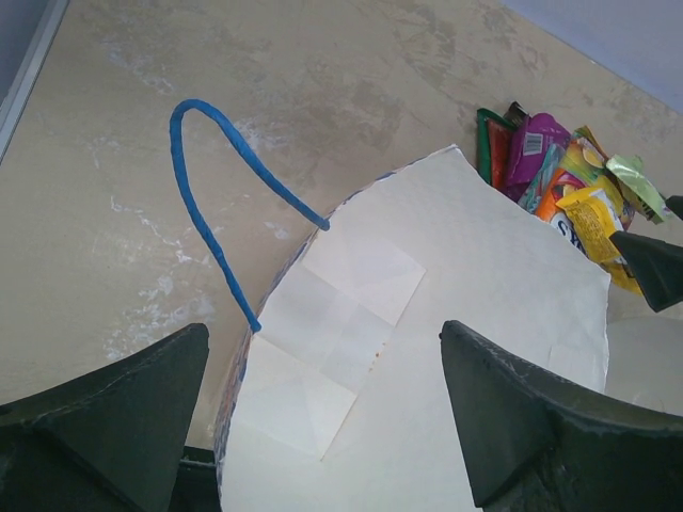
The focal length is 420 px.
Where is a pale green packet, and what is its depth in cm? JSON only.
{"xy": [636, 187], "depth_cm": 44.2}
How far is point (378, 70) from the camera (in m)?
0.548
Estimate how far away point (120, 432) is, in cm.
8.7
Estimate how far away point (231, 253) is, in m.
0.475
